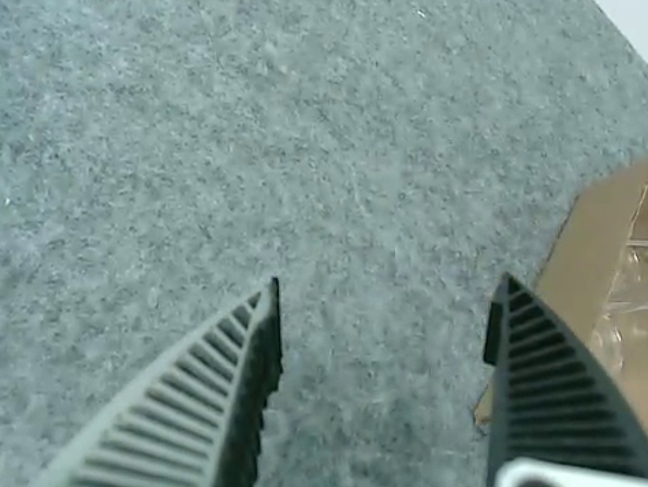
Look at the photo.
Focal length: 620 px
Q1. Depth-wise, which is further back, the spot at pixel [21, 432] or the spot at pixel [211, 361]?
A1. the spot at pixel [21, 432]

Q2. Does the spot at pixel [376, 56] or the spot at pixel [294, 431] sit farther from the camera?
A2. the spot at pixel [376, 56]

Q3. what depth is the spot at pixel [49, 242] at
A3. 21.1 centimeters

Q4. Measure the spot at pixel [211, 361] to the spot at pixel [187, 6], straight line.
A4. 20.5 centimeters

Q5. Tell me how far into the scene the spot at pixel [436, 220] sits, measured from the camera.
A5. 28.6 centimeters

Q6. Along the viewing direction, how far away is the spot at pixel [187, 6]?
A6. 26.8 centimeters

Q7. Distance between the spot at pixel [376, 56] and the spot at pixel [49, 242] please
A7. 17.8 centimeters

